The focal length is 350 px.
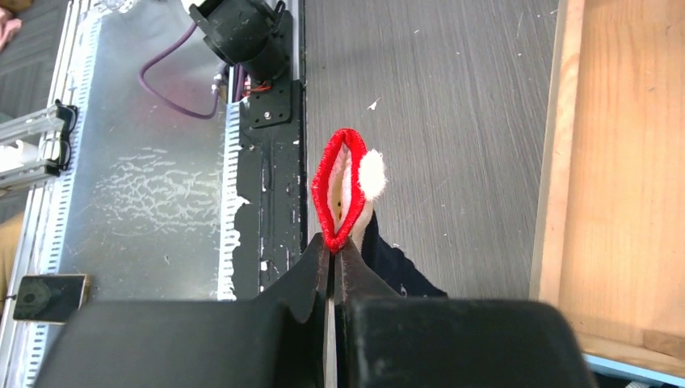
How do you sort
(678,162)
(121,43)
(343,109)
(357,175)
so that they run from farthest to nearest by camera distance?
(121,43)
(343,109)
(678,162)
(357,175)

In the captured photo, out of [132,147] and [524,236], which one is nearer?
[524,236]

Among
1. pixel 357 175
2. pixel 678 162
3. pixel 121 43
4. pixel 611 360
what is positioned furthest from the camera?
pixel 121 43

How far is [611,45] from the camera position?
15.20 inches

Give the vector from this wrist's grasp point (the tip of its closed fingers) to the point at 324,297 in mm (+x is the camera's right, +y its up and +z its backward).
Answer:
(0, -5, 66)

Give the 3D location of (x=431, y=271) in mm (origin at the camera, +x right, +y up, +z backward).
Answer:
(107, -83, -398)

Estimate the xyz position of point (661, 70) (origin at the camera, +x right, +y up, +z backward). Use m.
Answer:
(0.341, 0.134, -0.365)

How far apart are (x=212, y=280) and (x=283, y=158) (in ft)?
0.66

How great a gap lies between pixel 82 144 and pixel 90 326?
79.2cm

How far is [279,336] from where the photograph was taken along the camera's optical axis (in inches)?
1.51

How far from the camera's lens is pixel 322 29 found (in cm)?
53.9

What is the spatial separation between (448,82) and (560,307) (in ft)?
0.94

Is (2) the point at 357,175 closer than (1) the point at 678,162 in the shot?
Yes

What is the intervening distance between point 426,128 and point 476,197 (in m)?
0.11

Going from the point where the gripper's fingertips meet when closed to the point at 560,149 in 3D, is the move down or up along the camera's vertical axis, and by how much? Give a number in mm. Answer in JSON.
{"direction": "up", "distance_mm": 65}

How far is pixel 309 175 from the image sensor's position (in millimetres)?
482

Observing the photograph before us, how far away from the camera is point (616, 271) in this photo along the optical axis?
0.34 m

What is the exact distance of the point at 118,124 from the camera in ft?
2.10

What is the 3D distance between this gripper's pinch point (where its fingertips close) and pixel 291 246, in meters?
0.32

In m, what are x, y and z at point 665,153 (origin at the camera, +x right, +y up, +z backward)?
(0.327, 0.045, -0.346)

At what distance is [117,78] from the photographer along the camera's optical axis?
0.68 meters

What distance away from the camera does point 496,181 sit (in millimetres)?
399

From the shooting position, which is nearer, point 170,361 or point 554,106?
point 170,361

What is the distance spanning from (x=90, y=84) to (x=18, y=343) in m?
0.49

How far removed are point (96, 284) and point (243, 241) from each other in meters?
0.28

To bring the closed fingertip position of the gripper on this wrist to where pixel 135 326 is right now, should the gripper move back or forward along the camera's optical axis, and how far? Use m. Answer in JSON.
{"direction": "back", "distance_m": 0.117}

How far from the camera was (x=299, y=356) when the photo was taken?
0.05 metres
